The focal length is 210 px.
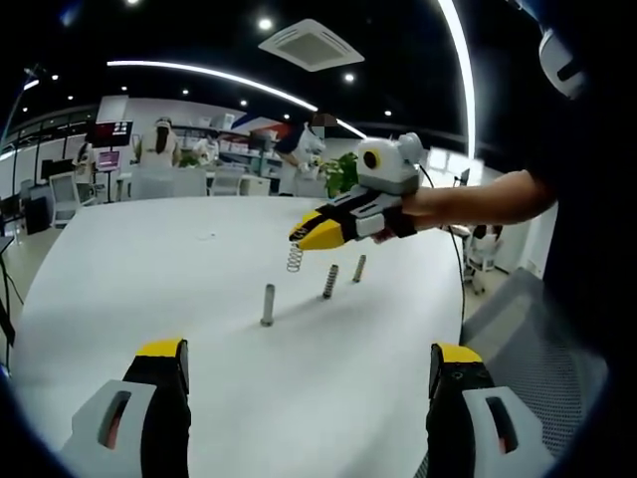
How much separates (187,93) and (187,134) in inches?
44.97

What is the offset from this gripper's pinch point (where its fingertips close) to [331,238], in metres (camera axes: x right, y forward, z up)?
(0.015, 0.106, 0.067)

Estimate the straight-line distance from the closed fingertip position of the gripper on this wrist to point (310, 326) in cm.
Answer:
16.3

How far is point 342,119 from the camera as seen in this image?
494.3cm

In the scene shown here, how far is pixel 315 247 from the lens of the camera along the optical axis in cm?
22.2

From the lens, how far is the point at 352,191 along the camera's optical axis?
281mm

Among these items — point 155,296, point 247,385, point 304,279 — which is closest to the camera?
point 247,385

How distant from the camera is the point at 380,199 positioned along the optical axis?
241mm

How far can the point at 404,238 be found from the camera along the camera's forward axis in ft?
3.015

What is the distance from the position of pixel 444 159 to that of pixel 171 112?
6.748m

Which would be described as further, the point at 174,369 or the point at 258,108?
the point at 258,108

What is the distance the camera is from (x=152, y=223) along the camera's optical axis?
501 millimetres

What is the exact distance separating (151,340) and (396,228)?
0.350m

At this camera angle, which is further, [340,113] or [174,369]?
[340,113]

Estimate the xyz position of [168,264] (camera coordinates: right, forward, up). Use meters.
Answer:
(-0.274, 0.328, -0.033)

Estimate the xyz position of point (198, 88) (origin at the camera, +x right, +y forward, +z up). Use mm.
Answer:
(-2773, 3390, 3805)

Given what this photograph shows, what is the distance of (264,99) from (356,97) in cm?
248.3

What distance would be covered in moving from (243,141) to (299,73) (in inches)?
94.03

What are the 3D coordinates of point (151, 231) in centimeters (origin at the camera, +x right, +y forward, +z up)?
(-43.8, 44.4, 4.1)

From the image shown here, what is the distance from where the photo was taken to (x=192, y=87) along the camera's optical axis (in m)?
3.238

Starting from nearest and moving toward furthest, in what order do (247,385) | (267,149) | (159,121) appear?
(247,385) → (159,121) → (267,149)

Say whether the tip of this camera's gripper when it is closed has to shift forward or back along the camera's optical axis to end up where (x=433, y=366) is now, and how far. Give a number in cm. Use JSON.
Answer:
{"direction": "back", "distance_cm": 3.2}

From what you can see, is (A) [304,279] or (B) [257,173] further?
(B) [257,173]

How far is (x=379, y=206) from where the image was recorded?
0.229 metres

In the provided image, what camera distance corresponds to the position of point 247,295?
308mm

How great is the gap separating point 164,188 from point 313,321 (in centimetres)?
105.7

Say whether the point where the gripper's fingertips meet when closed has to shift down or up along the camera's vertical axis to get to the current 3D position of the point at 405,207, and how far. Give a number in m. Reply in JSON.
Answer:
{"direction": "up", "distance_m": 0.107}
